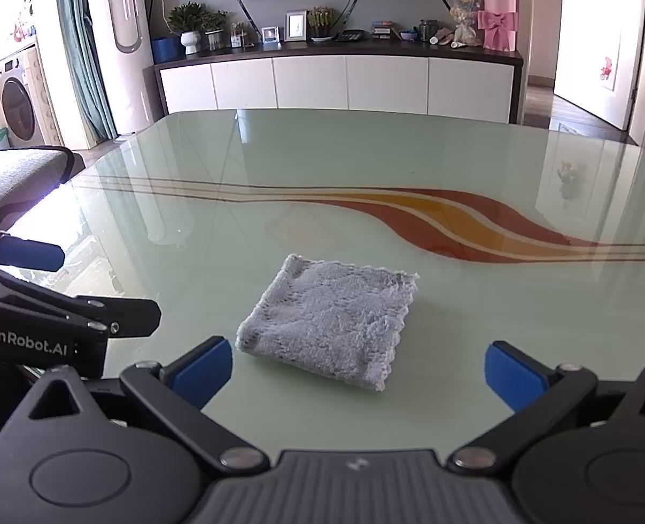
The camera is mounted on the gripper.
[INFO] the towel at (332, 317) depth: 30.3 cm.
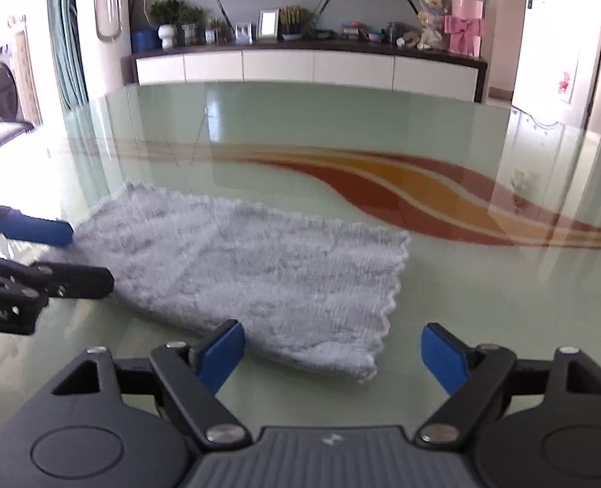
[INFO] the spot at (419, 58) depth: 138.4 cm.
